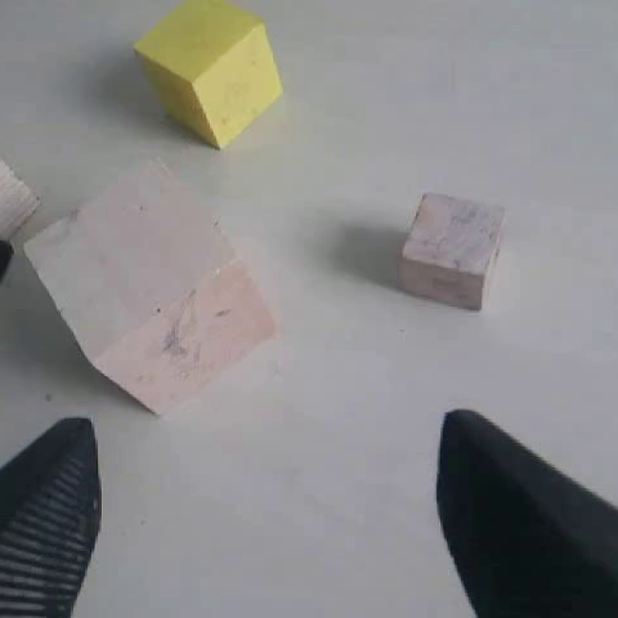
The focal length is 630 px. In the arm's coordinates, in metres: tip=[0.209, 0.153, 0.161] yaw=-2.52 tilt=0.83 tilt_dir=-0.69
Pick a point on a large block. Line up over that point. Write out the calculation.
Large block: pixel (155, 295)
Where the gripper would land: (364, 532)
Error right in the image ~ -0.075 m
Error up in the image ~ 0.089 m
Image right, in the arm's axes = (cos(yaw), sin(yaw)) = (cos(-2.52), sin(-2.52)) = (-0.813, -0.582)
Image up, in the arm's axes = (-sin(yaw), cos(yaw)) = (0.582, -0.813)
Move = error right * image right + error up * image up = -0.075 * (-0.813, -0.582) + 0.089 * (0.582, -0.813) = (0.113, -0.029) m
Target = tip + move = (0.209, 0.153) + (0.113, -0.029) = (0.322, 0.124) m
Distance to move = sqrt(0.113**2 + (-0.029)**2) = 0.117 m
Lined up to begin with (within 0.02 m)? 0.117 >= 0.02, so no
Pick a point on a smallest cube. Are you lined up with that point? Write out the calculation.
Smallest cube: pixel (452, 245)
Where the gripper would land: (364, 532)
Error right in the image ~ 0.051 m
Error up in the image ~ 0.121 m
Image right, in the arm's axes = (cos(yaw), sin(yaw)) = (cos(-2.52), sin(-2.52)) = (-0.813, -0.582)
Image up, in the arm's axes = (-sin(yaw), cos(yaw)) = (0.582, -0.813)
Move = error right * image right + error up * image up = 0.051 * (-0.813, -0.582) + 0.121 * (0.582, -0.813) = (0.029, -0.128) m
Target = tip + move = (0.209, 0.153) + (0.029, -0.128) = (0.238, 0.025) m
Distance to move = sqrt(0.029**2 + (-0.128)**2) = 0.131 m
Lined up (within 0.02 m)? 0.131 >= 0.02, so no
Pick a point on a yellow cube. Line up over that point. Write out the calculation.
Yellow cube: pixel (206, 57)
Where the gripper would land: (364, 532)
Error right in the image ~ -0.071 m
Error up in the image ~ 0.256 m
Image right, in the arm's axes = (cos(yaw), sin(yaw)) = (cos(-2.52), sin(-2.52)) = (-0.813, -0.582)
Image up, in the arm's axes = (-sin(yaw), cos(yaw)) = (0.582, -0.813)
Move = error right * image right + error up * image up = -0.071 * (-0.813, -0.582) + 0.256 * (0.582, -0.813) = (0.207, -0.167) m
Target = tip + move = (0.209, 0.153) + (0.207, -0.167) = (0.416, -0.014) m
Distance to move = sqrt(0.207**2 + (-0.167)**2) = 0.266 m
Lined up to begin with (within 0.02 m)? 0.266 >= 0.02, so no
